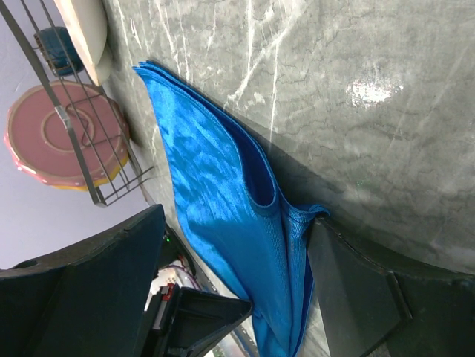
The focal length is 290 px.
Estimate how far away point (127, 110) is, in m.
0.528
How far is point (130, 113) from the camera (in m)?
0.516
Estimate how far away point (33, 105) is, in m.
0.488
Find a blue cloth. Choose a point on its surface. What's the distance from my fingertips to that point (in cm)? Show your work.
Where the fingertips would meet: at (232, 213), depth ≈ 14.9 cm
Blue cloth: at (238, 221), depth ≈ 22.6 cm
Ahead = object depth - fingertip depth = 22.6 - 14.9 = 7.7 cm
Right of the fingertips ≈ 0.2 cm
Down from the fingertips ≈ 1.6 cm
Straight-line distance = √(ahead² + right² + down²) = √(7.7² + 0.2² + 1.6²) = 7.9 cm
